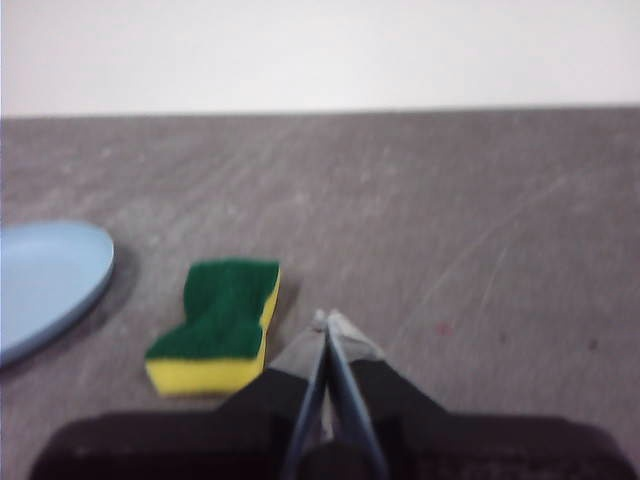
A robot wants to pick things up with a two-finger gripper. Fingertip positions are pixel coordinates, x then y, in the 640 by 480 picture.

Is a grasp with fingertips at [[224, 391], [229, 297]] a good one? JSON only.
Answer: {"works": false, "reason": "finger_hits_object"}

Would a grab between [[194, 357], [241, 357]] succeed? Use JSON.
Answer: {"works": false, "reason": "too_narrow"}

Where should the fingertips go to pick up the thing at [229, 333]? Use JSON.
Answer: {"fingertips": [[181, 310], [287, 305]]}

